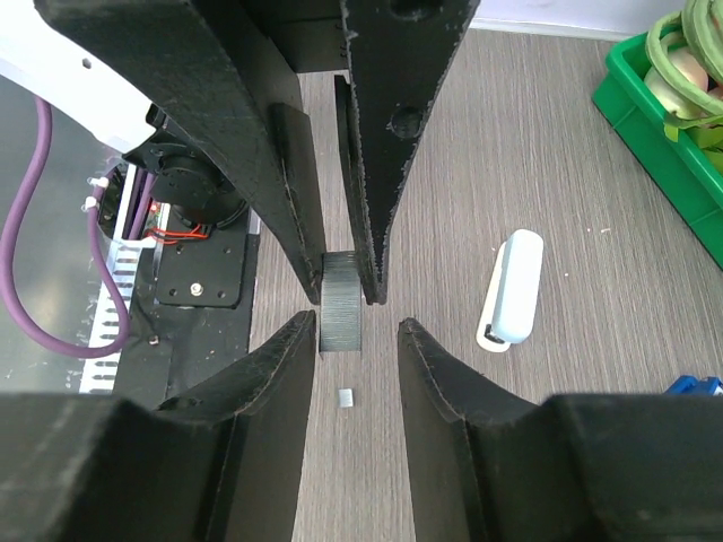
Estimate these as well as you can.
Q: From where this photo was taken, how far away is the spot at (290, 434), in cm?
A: 9.9 cm
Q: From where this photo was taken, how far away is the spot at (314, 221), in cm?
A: 13.4 cm
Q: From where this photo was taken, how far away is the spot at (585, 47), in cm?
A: 50.4 cm
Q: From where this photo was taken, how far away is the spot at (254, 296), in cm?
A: 38.2 cm
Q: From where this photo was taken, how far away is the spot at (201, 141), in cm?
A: 9.4 cm
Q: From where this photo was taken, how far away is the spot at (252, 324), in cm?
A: 37.4 cm
